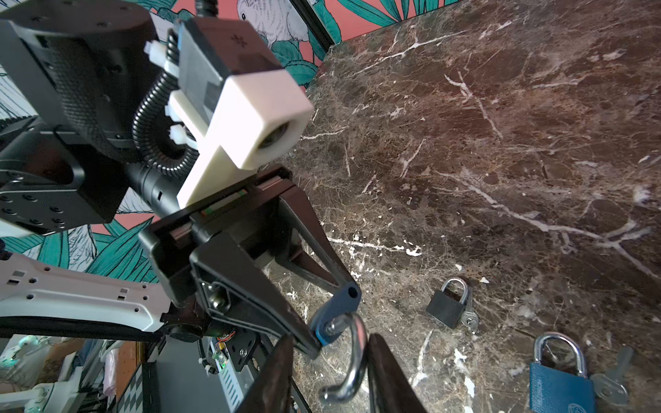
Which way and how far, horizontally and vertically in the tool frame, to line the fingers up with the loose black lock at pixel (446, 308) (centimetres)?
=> 13.4 cm right / 11.5 cm down
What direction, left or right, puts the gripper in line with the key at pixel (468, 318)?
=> Right
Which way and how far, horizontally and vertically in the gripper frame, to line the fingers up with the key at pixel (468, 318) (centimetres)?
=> 15.4 cm right / 11.9 cm down
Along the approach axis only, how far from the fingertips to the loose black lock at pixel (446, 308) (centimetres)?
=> 12.2 cm
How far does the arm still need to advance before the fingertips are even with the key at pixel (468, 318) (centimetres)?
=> 11.2 cm
